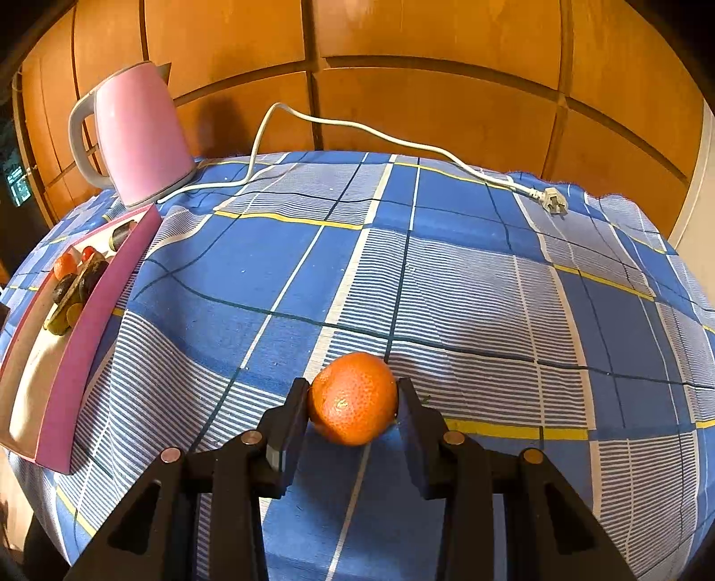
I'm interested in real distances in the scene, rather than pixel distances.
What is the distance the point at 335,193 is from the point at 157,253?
19.0 cm

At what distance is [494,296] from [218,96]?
54.2 centimetres

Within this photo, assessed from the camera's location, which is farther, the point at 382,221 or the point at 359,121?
the point at 359,121

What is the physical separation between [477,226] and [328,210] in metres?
0.145

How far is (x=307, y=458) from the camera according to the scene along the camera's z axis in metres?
0.112

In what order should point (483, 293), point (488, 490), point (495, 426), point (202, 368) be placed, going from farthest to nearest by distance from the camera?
point (483, 293) > point (202, 368) > point (495, 426) > point (488, 490)

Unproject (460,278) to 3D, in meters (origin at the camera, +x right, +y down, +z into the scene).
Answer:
(0.080, -0.024, 0.189)

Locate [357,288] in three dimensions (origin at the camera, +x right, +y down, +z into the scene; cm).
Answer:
(0.4, -1.6, 18.7)

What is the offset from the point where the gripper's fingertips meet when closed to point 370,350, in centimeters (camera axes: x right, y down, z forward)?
(0.9, -1.5, 2.4)

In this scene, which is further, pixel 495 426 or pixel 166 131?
pixel 166 131

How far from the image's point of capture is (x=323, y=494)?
0.100 m

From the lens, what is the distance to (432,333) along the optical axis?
159 mm

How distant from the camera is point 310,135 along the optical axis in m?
0.391

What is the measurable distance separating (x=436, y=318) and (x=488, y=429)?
7.5cm

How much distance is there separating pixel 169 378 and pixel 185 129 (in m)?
0.549

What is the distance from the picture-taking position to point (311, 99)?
0.342 m

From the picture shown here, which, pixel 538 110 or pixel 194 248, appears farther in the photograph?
pixel 538 110

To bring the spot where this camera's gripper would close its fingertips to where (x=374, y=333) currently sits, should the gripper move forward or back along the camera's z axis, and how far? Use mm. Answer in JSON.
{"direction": "forward", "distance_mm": 32}

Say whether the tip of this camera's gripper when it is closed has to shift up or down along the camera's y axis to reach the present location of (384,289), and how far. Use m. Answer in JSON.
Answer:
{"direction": "up", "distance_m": 0.051}

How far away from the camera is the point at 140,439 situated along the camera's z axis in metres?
0.090

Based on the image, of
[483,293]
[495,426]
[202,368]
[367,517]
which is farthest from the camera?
[483,293]

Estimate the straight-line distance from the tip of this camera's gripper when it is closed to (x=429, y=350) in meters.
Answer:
0.051

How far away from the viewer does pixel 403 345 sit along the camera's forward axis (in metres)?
0.155

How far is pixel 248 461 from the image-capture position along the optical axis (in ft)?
0.218

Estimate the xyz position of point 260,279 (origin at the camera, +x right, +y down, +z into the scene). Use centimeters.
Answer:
(-6.7, -2.4, 19.4)

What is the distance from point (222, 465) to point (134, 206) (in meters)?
0.443

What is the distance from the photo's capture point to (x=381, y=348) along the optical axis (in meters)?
0.154
